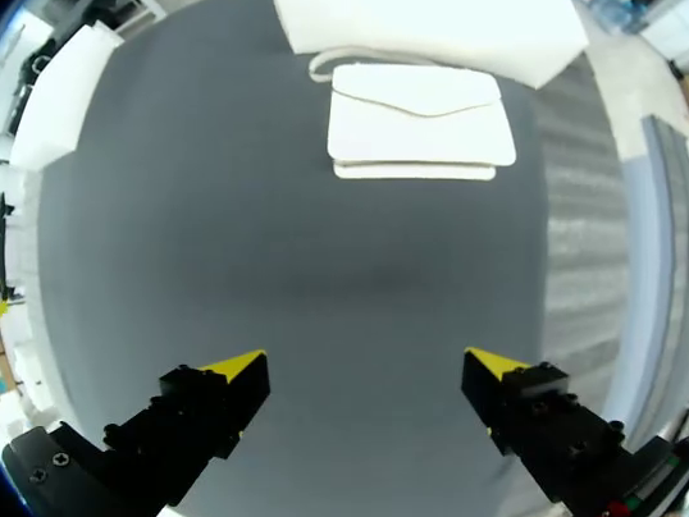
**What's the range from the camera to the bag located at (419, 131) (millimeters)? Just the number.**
240

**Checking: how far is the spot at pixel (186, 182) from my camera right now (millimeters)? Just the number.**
330

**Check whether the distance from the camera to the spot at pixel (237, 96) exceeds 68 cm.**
no

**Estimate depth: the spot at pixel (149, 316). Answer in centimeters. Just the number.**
34.4

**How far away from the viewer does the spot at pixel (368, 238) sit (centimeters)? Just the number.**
31.1

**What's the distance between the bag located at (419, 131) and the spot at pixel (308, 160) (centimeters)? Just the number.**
14.0

